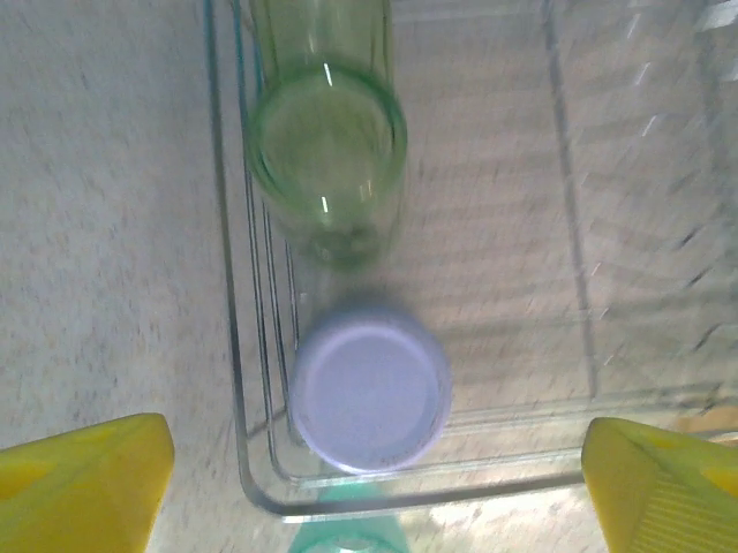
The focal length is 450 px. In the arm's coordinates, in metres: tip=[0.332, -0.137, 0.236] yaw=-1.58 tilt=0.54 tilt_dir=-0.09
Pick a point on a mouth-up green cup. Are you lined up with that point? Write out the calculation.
Mouth-up green cup: at (329, 151)
Spot straight below the gripper: (367, 382)
Error right in the picture: about -0.014 m
Error up in the picture: about 0.084 m
Picture right, in the arm's axes = (cos(yaw), sin(yaw)) = (cos(-1.58), sin(-1.58)) = (-0.009, -1.000)
Picture up, in the arm's axes = (-sin(yaw), cos(yaw)) = (1.000, -0.009)
Move = error right * picture right + error up * picture up = -0.014 * (-0.009, -1.000) + 0.084 * (1.000, -0.009) = (0.084, 0.013) m
Goal = tip + move = (0.332, -0.137) + (0.084, 0.013) = (0.416, -0.124) m
Distance to move = sqrt(0.084^2 + 0.013^2) = 0.085 m
Lined up (within 0.02 m)? 0.085 >= 0.02, so no
